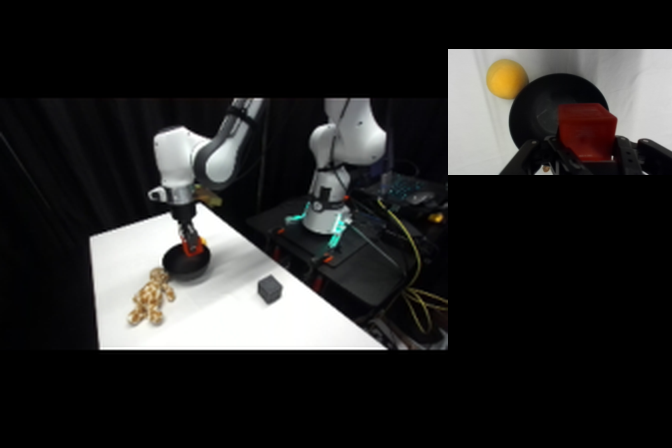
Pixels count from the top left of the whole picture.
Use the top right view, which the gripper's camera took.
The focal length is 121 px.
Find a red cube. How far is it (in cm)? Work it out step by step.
Position in the image: (585, 131)
Edge pixels: (559, 132), (614, 132)
Apparent span = 614 - 559 = 55 px
Actual span ≈ 5.3 cm
Distance from the camera = focal length · actual span / apparent span = 121 · 5.3 / 55 = 11.7 cm
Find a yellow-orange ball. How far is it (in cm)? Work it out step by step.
Position in the image: (507, 78)
Edge pixels: (491, 92), (519, 65)
Apparent span = √((519 - 491)² + (92 - 65)²) = 39 px
Actual span ≈ 6.3 cm
Distance from the camera = focal length · actual span / apparent span = 121 · 6.3 / 39 = 19.5 cm
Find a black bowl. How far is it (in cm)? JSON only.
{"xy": [538, 107], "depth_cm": 25.4}
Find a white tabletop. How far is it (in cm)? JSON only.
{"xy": [638, 85], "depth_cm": 25.6}
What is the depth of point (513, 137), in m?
0.21
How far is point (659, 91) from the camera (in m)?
0.26
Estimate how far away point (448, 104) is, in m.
0.25
